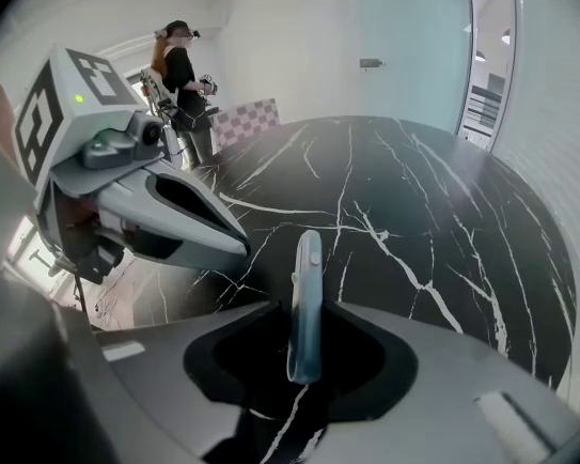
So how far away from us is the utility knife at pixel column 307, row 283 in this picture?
About 110 mm
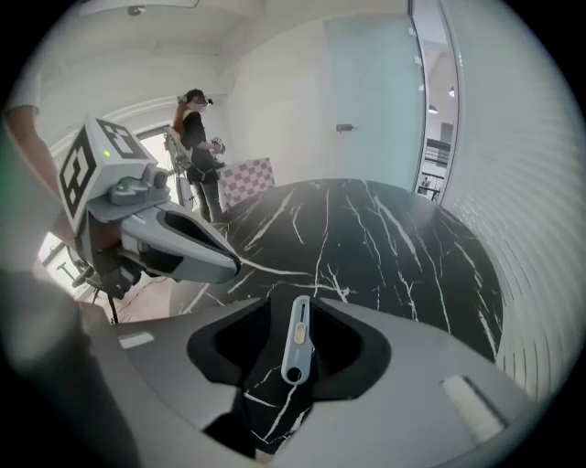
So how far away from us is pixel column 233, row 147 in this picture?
About 2415 mm
